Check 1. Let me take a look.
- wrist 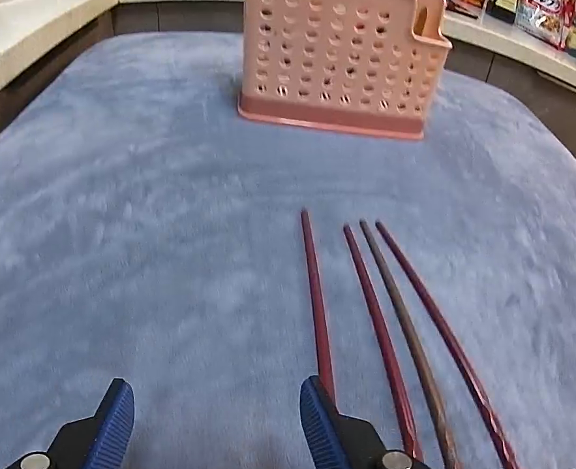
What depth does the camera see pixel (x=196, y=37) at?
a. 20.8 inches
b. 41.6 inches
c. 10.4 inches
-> a.
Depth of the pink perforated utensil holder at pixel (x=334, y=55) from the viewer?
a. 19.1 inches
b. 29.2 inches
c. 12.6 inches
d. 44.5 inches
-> c.
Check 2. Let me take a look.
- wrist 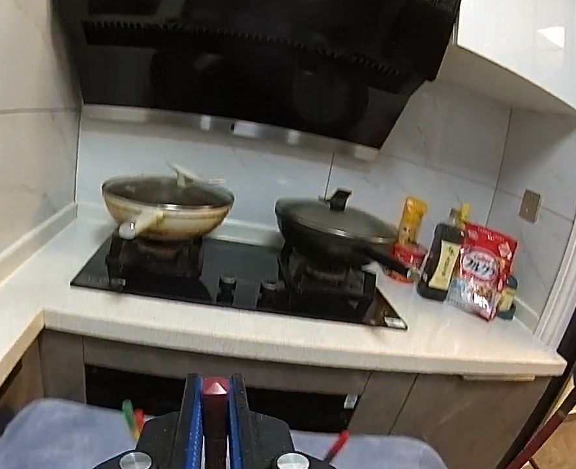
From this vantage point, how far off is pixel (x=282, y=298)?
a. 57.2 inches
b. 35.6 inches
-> b.
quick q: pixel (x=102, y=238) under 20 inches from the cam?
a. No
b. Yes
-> a.
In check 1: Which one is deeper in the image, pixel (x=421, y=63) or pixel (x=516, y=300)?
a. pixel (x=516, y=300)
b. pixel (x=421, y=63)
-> b.
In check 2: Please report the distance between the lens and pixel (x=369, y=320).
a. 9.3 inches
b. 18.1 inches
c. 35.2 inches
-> c.
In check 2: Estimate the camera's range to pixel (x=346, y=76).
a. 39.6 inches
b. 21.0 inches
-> a.
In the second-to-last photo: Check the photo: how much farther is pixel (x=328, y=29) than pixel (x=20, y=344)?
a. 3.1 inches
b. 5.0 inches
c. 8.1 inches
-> b.
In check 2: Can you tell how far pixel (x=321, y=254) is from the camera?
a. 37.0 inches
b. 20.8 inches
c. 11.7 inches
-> a.
